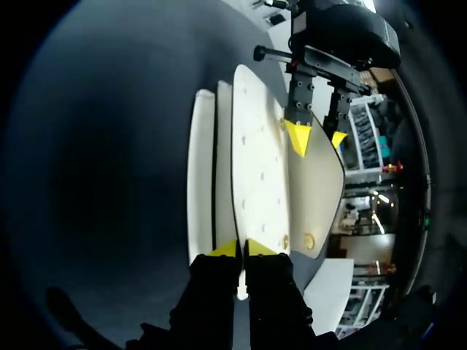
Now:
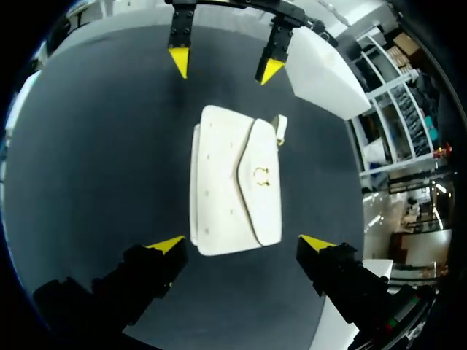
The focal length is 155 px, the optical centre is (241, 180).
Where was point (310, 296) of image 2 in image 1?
hidden
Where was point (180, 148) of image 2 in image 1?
[172, 117]
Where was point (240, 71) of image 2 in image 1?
[245, 49]
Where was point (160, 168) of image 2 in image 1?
[135, 146]
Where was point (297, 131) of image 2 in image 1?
hidden
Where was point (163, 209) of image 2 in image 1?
[138, 227]
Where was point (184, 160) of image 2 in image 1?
[177, 138]
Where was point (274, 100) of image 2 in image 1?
[272, 91]
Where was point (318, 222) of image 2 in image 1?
hidden
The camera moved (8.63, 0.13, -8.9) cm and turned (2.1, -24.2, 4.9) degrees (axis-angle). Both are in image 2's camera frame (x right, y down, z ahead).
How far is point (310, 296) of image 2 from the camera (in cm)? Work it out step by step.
Same point in image 1: hidden, so can't triangulate
Estimated depth ~ 28.6 cm
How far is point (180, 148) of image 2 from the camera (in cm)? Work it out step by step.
Same point in image 1: (172, 117)
Lens distortion: too large to triangulate
Estimated depth ~ 23.1 cm
